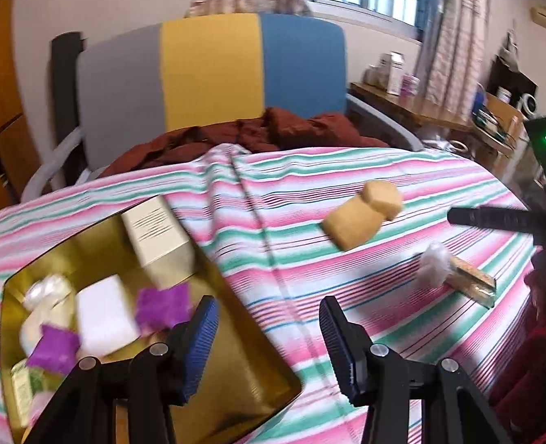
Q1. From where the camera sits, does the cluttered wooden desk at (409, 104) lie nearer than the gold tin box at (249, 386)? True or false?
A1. false

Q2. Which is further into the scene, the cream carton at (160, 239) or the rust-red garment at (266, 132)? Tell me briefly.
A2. The rust-red garment lies farther out.

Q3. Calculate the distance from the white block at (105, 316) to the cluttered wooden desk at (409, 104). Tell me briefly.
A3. Around 131.7 cm.

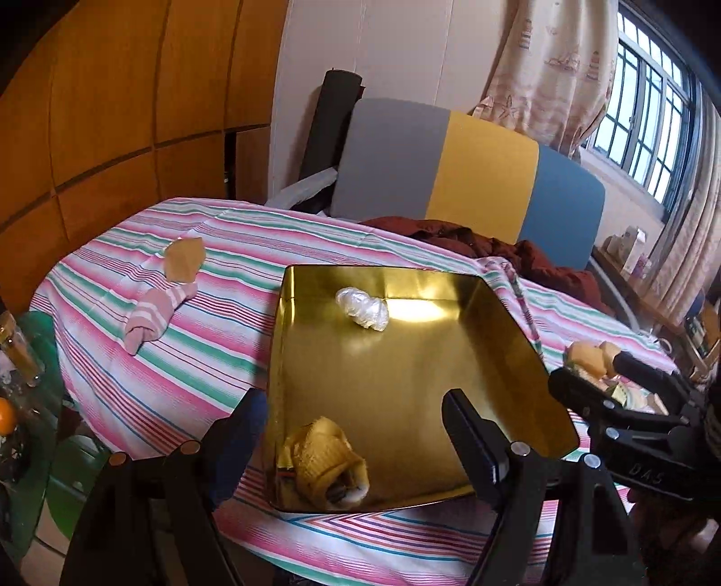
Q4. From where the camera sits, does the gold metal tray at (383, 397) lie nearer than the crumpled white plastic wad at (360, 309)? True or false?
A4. true

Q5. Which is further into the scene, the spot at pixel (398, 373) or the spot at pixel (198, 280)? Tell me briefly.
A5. The spot at pixel (198, 280) lies farther out.

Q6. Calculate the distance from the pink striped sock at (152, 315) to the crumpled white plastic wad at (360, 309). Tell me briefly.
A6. Around 23.9 cm.

